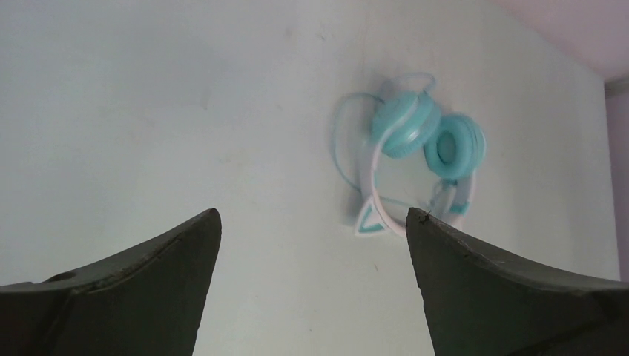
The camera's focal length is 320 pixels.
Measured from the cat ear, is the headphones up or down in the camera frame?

up

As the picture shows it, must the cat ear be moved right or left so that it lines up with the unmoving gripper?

left

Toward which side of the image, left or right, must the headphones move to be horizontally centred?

left

